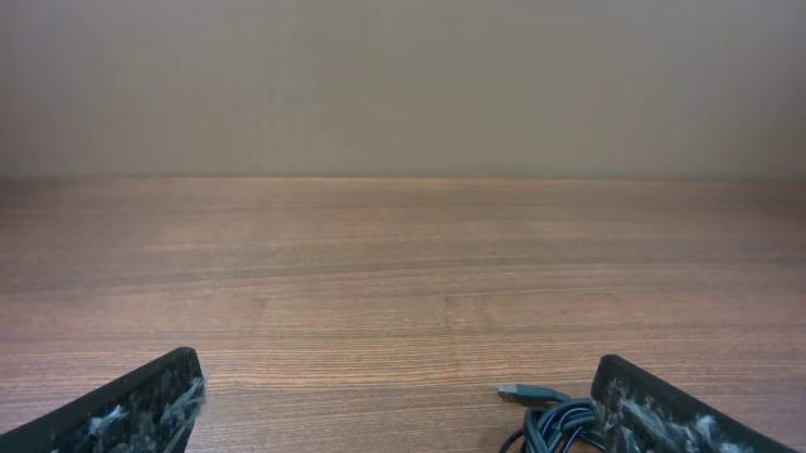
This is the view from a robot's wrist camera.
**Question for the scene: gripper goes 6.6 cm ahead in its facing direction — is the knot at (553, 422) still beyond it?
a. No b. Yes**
b.

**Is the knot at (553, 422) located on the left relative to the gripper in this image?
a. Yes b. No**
b.

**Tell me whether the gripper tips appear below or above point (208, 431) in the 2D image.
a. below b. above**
b.

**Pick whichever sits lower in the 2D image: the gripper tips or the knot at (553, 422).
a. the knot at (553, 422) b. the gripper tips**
a.

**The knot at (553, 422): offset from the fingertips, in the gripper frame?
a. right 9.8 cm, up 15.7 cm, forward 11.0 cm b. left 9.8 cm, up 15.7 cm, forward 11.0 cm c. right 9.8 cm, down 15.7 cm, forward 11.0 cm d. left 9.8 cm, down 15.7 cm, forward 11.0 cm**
c.

